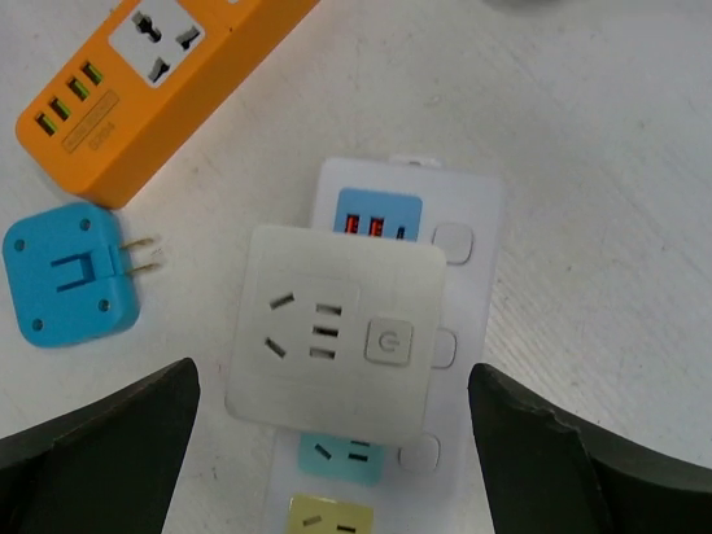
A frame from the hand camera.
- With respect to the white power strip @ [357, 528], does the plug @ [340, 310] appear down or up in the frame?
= up
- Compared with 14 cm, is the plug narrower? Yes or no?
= Yes
